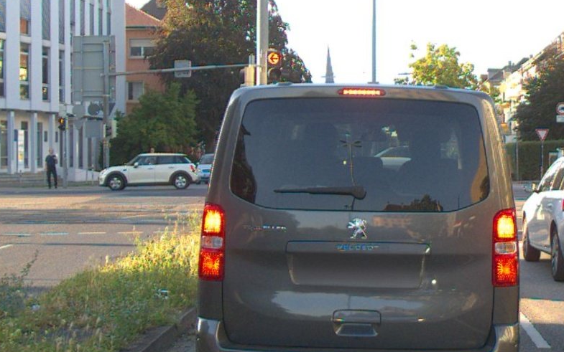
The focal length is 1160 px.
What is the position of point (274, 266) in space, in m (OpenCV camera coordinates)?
(-0.03, 0.47, 6.32)

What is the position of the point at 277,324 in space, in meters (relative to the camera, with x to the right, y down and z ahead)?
(-0.02, 0.76, 6.30)

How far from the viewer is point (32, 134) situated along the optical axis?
7125 centimetres

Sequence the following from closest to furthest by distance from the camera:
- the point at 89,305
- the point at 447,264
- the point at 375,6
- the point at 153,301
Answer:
the point at 447,264
the point at 153,301
the point at 89,305
the point at 375,6

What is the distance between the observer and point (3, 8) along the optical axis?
68072 millimetres

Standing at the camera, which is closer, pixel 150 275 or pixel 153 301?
pixel 153 301

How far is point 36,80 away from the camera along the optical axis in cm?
7106

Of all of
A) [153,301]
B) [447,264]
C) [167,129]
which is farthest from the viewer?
[167,129]

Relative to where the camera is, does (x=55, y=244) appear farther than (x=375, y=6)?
No

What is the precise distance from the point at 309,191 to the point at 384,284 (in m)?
0.62

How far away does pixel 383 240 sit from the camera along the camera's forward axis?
6.24 meters

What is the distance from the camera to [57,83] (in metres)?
73.8

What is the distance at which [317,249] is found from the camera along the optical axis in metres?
6.25

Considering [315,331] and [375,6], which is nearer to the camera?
[315,331]

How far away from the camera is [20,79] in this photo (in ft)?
228

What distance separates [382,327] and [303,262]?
0.55m

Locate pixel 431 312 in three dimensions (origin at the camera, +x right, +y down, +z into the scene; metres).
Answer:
(0.80, 0.70, 6.20)

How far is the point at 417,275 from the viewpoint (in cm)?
624

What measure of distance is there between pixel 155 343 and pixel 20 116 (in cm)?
6525

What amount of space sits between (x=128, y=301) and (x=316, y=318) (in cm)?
303

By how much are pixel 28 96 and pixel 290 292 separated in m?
66.4

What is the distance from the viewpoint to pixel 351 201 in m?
6.26

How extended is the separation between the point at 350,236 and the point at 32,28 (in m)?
66.8
